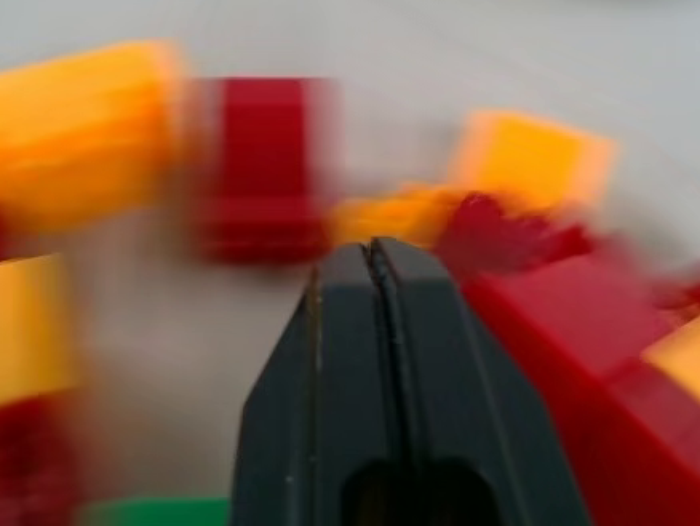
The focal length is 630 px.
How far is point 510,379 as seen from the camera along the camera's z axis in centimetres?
6.7

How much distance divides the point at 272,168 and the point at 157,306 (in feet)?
0.15

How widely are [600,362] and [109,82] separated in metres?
0.14

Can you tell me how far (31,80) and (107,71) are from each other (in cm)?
1.9

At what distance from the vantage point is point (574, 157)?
17.6cm

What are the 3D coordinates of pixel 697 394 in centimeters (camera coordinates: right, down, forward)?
(5.6, 2.1, 10.4)

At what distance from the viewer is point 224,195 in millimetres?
165

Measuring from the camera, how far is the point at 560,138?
17.7 cm

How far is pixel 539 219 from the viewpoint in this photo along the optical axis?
0.514ft

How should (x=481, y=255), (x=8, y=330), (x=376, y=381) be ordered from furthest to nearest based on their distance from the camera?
(x=481, y=255), (x=8, y=330), (x=376, y=381)

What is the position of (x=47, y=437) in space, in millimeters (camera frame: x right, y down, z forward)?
(-51, 29, 106)

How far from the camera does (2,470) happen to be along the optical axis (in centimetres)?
10.3

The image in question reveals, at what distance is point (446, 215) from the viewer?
0.523ft

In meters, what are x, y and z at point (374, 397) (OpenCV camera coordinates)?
(0.002, 0.013, 0.064)

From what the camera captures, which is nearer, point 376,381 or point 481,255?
point 376,381

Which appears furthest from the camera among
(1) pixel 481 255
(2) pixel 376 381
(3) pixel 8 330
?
(1) pixel 481 255

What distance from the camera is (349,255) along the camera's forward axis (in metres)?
0.09

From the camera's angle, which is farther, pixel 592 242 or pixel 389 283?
pixel 592 242

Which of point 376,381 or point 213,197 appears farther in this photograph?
point 213,197

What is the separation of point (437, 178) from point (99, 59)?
0.327ft

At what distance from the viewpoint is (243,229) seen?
16.3 cm

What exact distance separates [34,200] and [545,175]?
0.14 meters

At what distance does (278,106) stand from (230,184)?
0.079 feet
